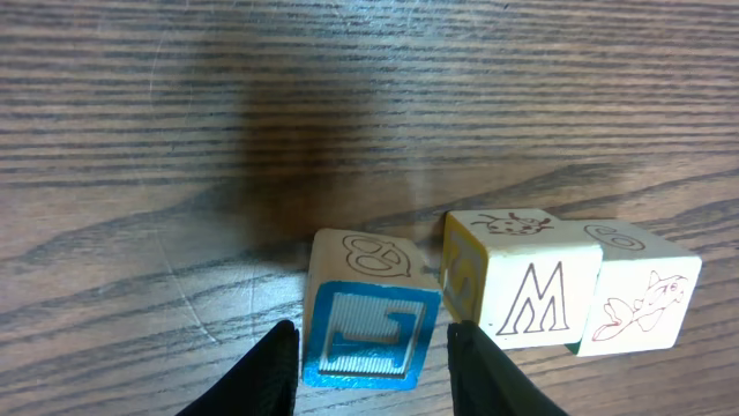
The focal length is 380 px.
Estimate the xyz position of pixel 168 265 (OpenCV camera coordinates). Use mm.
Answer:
(-58, 16, 106)

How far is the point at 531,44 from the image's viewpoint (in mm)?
102

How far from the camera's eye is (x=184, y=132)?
0.096m

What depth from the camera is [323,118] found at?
0.100m

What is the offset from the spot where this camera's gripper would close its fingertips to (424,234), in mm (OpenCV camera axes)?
(17, -26, 21)

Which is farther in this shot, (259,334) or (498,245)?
(259,334)

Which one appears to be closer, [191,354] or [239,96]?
[239,96]

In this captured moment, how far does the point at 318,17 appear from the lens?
0.301 feet

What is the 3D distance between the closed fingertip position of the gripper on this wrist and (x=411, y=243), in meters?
0.031

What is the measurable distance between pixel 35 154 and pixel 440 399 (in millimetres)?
146

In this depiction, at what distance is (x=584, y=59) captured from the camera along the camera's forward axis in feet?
0.348

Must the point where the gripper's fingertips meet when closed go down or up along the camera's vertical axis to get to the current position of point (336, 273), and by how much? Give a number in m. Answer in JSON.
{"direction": "up", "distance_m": 0.019}

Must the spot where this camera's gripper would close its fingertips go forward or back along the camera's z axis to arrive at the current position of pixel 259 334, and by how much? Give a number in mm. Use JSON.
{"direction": "forward", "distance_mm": 24}

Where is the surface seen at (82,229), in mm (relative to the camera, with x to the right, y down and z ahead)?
(-77, 5, 99)

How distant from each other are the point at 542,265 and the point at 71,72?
12.1cm

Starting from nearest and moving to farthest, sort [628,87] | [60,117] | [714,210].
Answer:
[60,117] < [628,87] < [714,210]

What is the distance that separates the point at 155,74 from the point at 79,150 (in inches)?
1.09

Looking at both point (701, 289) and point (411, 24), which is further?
point (701, 289)

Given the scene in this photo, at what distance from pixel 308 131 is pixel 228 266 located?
0.151 ft

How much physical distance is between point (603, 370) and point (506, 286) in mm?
96

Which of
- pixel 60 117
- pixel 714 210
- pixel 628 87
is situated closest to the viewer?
pixel 60 117

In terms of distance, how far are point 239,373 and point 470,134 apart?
8.4 cm

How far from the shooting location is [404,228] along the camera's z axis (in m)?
0.114

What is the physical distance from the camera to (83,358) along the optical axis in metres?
0.112

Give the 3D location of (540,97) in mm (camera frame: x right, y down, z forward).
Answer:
(49, -32, 108)

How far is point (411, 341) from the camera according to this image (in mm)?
90

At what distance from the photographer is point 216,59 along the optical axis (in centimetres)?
9.1
